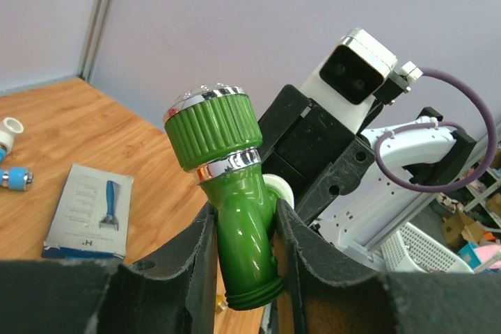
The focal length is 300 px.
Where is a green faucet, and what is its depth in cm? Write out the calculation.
Location: (209, 120)
Edge pixels: (201, 85), (277, 296)
Size in the image = sqrt((277 - 201)**2 + (296 - 85)**2) = 224 px
Real size ~ 8.7 cm
Depth = focal length * real size / size in the image = 300 * 8.7 / 224 = 11.7 cm
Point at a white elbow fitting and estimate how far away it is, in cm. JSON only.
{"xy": [8, 128], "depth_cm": 53.0}
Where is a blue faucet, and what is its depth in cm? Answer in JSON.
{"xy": [14, 177], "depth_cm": 48.2}
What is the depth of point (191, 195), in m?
0.716
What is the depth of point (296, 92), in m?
0.221
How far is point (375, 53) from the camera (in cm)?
20.7
